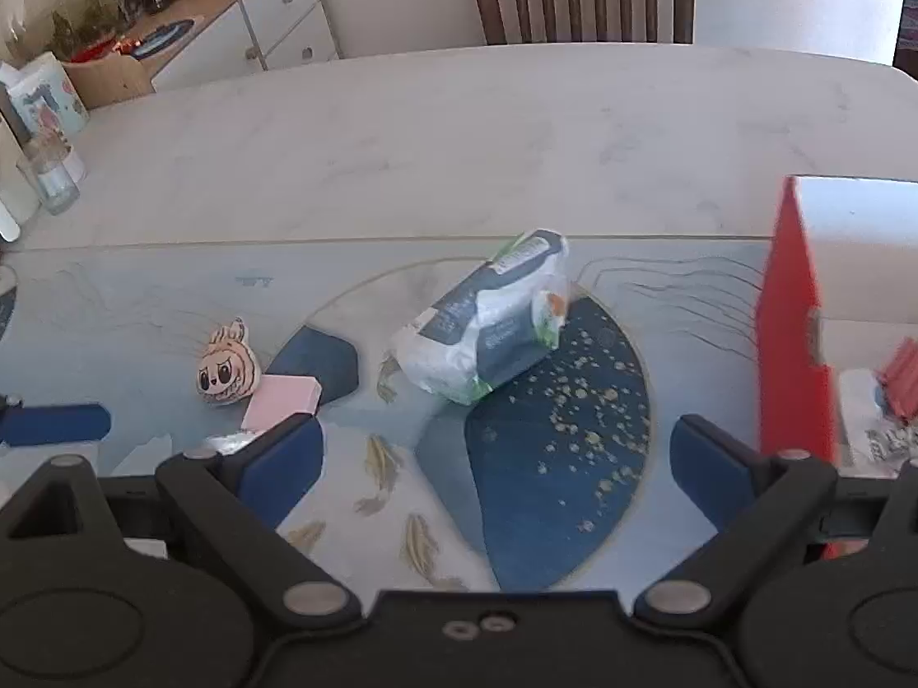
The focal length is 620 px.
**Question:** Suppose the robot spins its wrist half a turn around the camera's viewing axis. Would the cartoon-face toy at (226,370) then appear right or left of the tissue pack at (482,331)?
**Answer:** right

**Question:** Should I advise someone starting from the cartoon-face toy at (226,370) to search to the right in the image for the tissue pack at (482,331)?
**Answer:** yes

